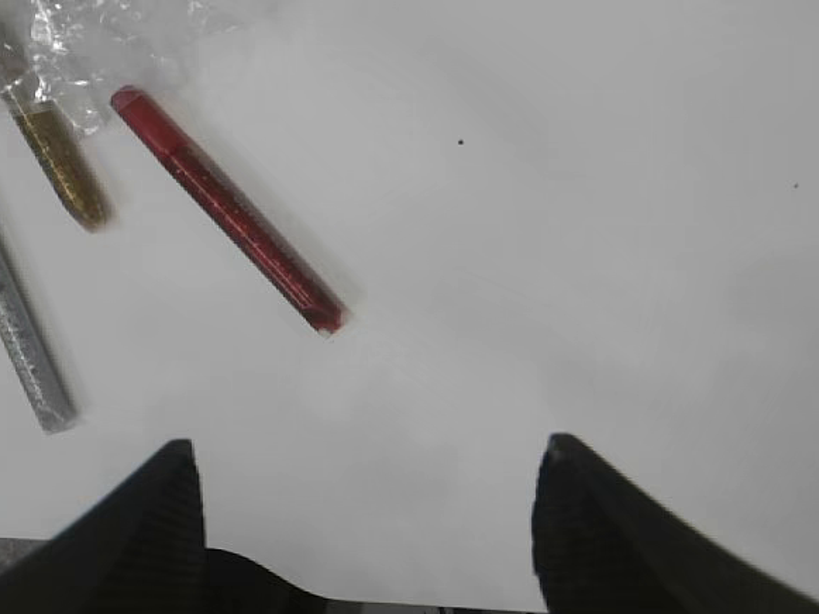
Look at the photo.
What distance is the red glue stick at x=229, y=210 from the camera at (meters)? 0.28 metres
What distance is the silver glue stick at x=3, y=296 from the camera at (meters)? 0.31 metres
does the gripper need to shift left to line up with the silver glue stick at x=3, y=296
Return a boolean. true
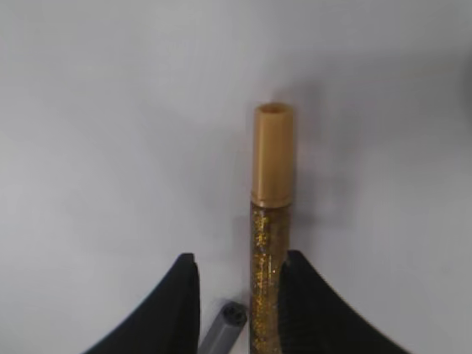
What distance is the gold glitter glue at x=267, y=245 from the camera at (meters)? 0.14 metres
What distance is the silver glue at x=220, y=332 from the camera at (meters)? 0.17 metres
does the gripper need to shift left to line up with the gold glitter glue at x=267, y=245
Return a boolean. false
